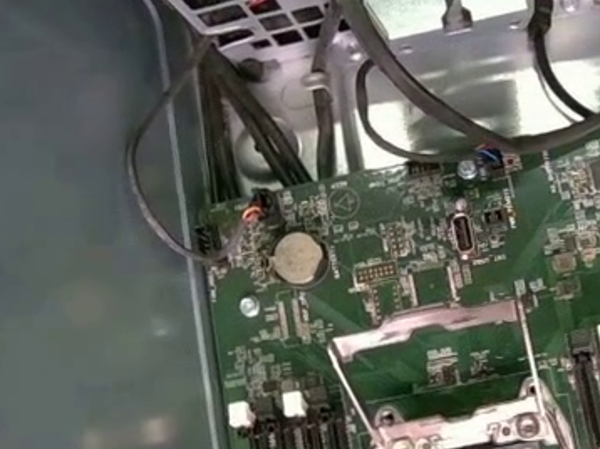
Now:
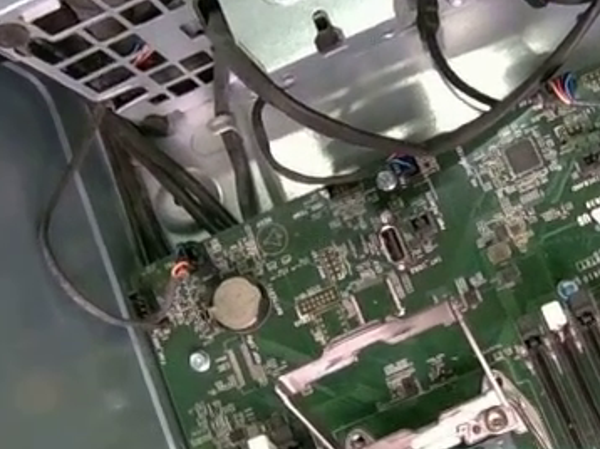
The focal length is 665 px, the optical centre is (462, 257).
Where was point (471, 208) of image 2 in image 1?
[545, 213]
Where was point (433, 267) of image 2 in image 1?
[495, 263]
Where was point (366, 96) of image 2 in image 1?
[461, 83]
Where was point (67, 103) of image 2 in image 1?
[175, 31]
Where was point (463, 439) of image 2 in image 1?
[491, 438]
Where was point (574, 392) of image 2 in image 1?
out of view
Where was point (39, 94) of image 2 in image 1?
[150, 17]
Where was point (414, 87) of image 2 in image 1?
[508, 84]
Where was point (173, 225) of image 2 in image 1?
[248, 170]
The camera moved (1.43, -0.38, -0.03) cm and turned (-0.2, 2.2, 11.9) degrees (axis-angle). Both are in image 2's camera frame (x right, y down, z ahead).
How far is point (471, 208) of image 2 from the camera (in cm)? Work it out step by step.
In image 1: (545, 213)
Lens distortion: small
Without the rotation = (545, 213) rotated by (0.2, -2.2, -11.9) degrees = (508, 197)
Disparity in x = 508 - 471 = 37 px
Pixels from centre = 508 - 462 = 46 px
Depth = (focal length · move right - pixels from centre · move ahead) / disparity = (665 · 1.43 - 46 · (-0.03)) / 37 = (950.95 - (-1.38)) / 37 = 952.33 / 37 = 25.7 cm
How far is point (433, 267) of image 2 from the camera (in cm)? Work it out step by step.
In image 1: (495, 263)
Lens distortion: small
Without the rotation = (495, 263) rotated by (0.2, -2.2, -11.9) degrees = (470, 256)
Disparity in x = 470 - 433 = 37 px
Pixels from centre = 470 - 462 = 8 px
Depth = (focal length · move right - pixels from centre · move ahead) / disparity = (665 · 1.43 - 8 · (-0.03)) / 37 = (950.95 - (-0.24)) / 37 = 951.19 / 37 = 25.7 cm
